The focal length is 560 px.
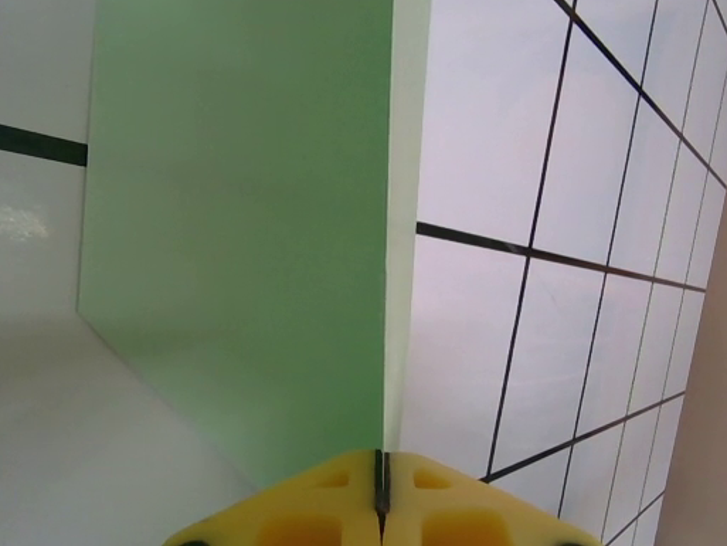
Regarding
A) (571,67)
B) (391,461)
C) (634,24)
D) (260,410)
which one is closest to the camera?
(391,461)

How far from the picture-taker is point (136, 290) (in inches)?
3.78

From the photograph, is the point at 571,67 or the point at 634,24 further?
the point at 634,24

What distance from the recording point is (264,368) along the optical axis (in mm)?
109

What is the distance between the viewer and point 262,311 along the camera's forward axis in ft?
0.349

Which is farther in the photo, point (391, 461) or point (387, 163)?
point (387, 163)

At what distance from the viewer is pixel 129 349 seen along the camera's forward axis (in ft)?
0.331

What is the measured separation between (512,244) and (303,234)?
0.135 metres

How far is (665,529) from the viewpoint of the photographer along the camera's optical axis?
2.008 ft

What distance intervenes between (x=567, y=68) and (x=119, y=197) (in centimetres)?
20.4

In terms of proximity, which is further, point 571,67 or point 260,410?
point 571,67

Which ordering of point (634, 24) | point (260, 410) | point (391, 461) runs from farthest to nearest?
point (634, 24) > point (260, 410) > point (391, 461)

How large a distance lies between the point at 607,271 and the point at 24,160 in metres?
0.293

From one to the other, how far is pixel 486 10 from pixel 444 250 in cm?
8.0

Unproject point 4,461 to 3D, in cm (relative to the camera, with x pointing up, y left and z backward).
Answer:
(-3.3, 6.3, -9.9)

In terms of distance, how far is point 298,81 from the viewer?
0.104m

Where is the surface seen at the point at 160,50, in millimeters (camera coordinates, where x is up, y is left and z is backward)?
(36, 33, -91)

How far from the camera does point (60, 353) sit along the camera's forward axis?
10.3 centimetres

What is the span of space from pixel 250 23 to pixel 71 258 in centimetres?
5.3

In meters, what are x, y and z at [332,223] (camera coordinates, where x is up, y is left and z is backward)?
(0.010, 0.006, -0.112)

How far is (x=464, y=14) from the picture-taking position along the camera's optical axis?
176mm

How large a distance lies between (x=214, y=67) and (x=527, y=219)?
0.540 feet

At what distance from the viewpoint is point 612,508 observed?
0.406m
